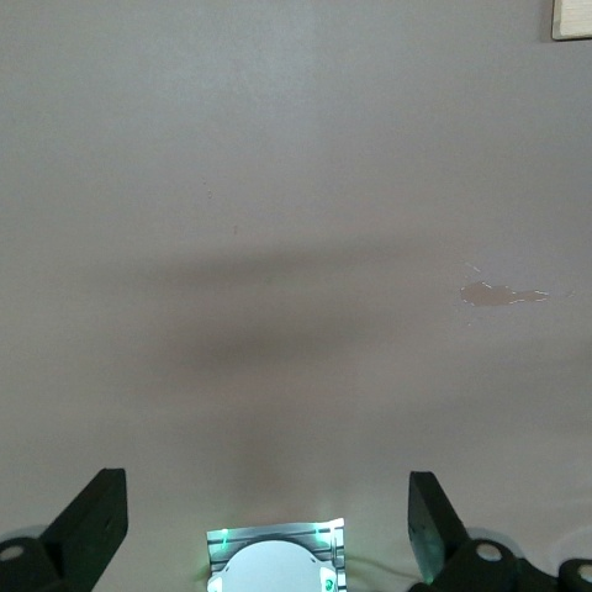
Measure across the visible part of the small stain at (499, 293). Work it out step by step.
Physical size ≈ 10.9 cm
Endpoints: (461, 293), (546, 293)
Size in the image = 546 − 461 = 85 px
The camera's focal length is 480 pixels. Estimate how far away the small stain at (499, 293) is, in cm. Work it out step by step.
Distance = focal length × physical size / size in the image = 480 × 10.9 / 85 = 61.6 cm
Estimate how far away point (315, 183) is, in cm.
53.2
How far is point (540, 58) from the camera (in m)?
0.505
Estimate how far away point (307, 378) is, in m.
0.608
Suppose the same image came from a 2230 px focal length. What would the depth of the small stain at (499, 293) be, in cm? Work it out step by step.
Distance = focal length × physical size / size in the image = 2230 × 10.9 / 85 = 286.0 cm
